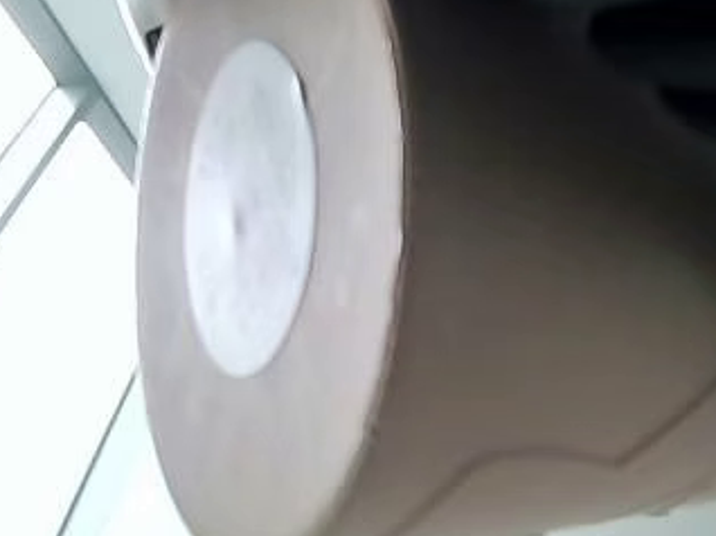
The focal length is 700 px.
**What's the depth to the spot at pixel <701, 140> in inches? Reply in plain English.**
It's roughly 3.2 in from the lens.

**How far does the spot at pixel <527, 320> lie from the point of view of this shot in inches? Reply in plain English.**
Approximately 2.9 in.

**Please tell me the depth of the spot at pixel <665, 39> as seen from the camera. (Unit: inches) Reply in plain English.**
Around 2.6 in.

